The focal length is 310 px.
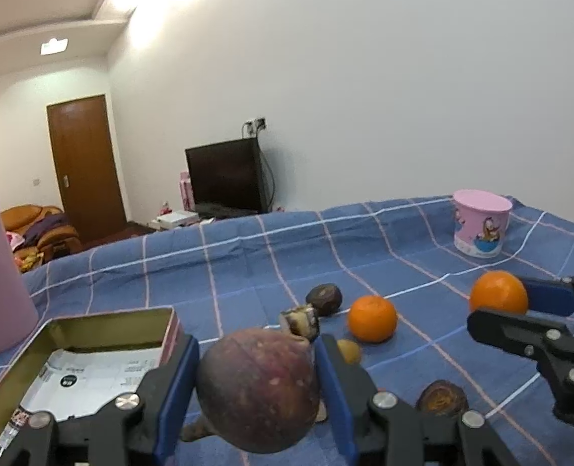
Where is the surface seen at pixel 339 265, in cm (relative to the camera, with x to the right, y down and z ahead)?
(7.3, 4.5, 42.3)

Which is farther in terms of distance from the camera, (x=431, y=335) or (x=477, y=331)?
(x=431, y=335)

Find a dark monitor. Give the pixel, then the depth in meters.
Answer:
(226, 177), 1.880 meters

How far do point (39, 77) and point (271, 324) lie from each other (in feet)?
15.444

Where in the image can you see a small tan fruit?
[348, 351]

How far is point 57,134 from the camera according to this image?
315.7 centimetres

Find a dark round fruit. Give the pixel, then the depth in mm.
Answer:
[324,299], 308 mm

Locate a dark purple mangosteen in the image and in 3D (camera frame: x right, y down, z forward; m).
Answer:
[260,394], at (-0.008, 0.050, 0.086)

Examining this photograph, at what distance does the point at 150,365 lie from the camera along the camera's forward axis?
0.786ft

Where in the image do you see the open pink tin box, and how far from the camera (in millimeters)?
[13, 394], 153 millimeters

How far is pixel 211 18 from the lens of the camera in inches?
68.70

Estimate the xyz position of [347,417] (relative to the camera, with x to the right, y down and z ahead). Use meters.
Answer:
(0.017, 0.048, 0.070)

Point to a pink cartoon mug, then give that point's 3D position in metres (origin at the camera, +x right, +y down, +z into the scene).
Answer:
(482,222), at (0.290, -0.022, 0.389)

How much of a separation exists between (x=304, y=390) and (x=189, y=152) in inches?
86.61

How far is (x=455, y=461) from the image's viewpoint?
5.3 centimetres

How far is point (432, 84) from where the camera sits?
3.242ft

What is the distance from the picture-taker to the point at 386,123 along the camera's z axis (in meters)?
1.196

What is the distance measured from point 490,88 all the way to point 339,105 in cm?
70.4

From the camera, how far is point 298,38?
1352 millimetres

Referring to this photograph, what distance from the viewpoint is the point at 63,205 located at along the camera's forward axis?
3372 mm

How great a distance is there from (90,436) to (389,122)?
4.373ft

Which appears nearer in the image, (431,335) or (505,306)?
(505,306)

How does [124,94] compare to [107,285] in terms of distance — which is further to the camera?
[124,94]
